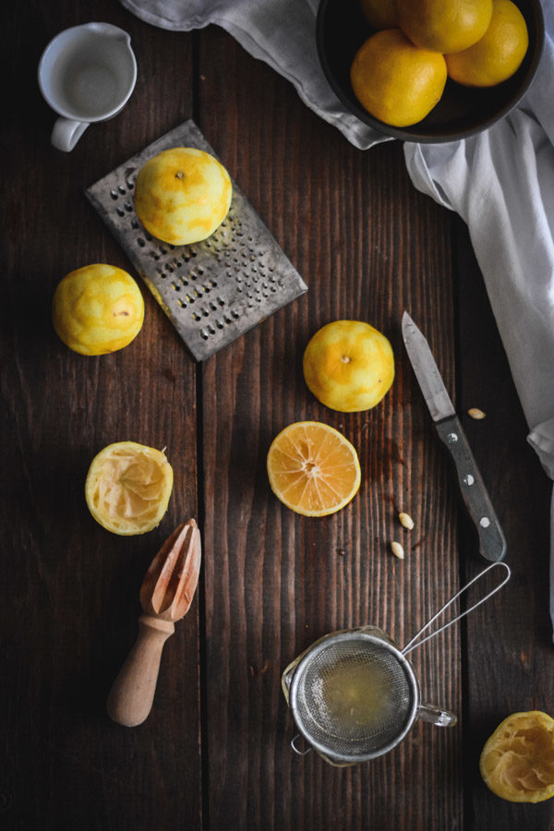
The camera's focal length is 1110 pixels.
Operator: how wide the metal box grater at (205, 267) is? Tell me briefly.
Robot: 4.2 in or so.
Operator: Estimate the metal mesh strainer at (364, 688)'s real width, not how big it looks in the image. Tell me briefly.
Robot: Around 3.9 in, I'd say.
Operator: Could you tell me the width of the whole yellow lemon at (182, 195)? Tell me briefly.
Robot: Something like 3.0 in.
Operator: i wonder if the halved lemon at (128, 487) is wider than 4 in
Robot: no
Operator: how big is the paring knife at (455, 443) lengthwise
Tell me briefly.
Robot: About 8.4 in.
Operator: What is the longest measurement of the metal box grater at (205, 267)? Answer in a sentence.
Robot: I'd say 6.7 in.
